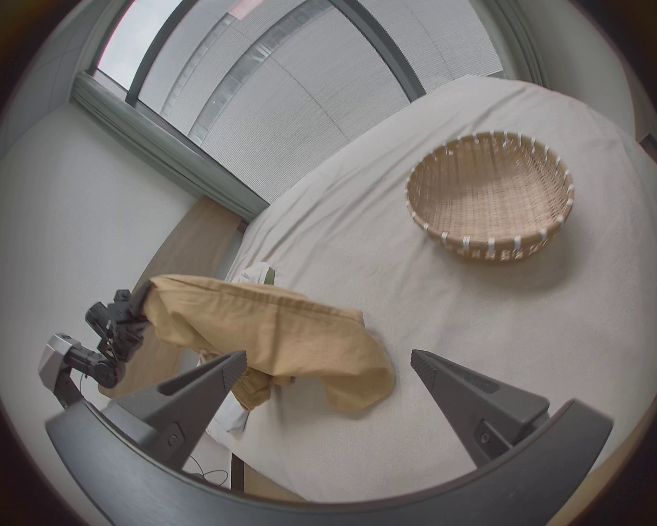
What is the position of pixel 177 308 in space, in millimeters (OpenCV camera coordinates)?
(-226, 66, 212)

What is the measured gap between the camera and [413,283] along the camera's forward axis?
0.935ft

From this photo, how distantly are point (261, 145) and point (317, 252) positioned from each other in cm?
108.8

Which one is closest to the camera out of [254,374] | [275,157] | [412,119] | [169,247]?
[254,374]

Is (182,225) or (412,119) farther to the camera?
(182,225)

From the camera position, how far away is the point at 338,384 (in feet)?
0.727

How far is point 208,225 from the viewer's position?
3.815ft

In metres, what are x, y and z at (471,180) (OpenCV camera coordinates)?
(0.297, -0.171, 0.284)

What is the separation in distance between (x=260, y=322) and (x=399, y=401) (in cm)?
23.2

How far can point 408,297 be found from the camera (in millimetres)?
279

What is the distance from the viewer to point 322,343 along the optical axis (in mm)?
229

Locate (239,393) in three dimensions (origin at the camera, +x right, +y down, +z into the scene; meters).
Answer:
(-0.162, 0.236, 0.256)

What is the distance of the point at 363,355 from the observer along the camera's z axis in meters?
0.215

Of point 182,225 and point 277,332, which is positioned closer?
point 277,332

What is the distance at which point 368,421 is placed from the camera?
0.210m

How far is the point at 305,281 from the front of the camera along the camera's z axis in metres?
0.502

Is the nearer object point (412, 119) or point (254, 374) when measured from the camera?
point (254, 374)

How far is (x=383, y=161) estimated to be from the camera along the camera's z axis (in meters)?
0.565

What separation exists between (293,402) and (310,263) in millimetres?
366

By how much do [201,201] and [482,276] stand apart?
165.7 centimetres

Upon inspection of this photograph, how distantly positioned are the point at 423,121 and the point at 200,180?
1471mm

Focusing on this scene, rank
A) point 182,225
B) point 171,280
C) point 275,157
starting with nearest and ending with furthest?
point 171,280 < point 182,225 < point 275,157

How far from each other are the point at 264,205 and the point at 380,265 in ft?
4.266
